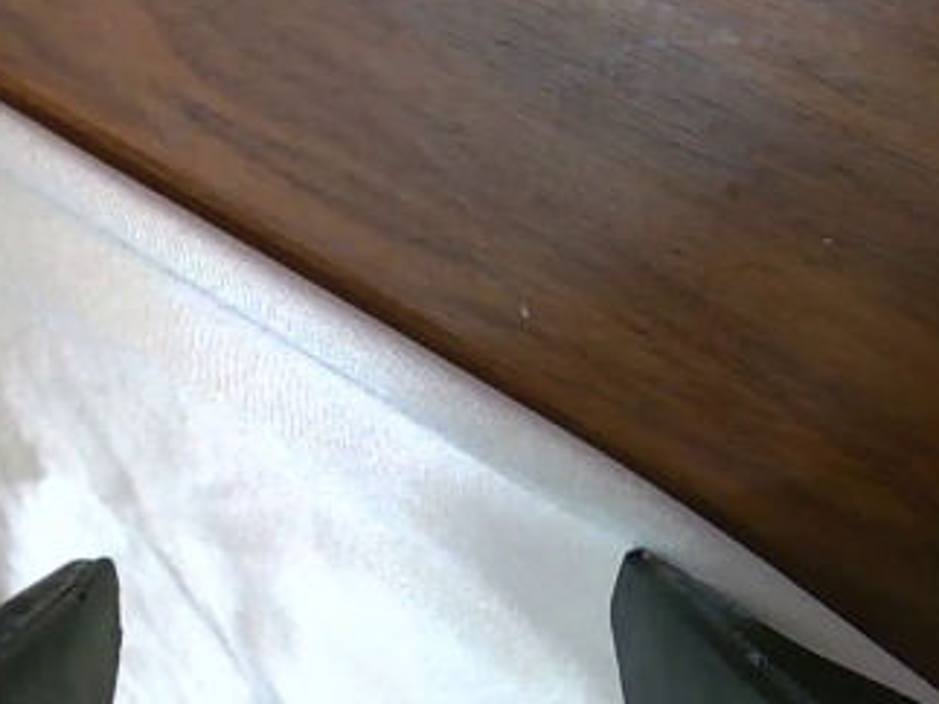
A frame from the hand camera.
I need to move sideways to line up with the cloth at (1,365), and the move is 8.3 centimetres left.
To be level with the cloth, the gripper must still advance 9.5 centimetres.
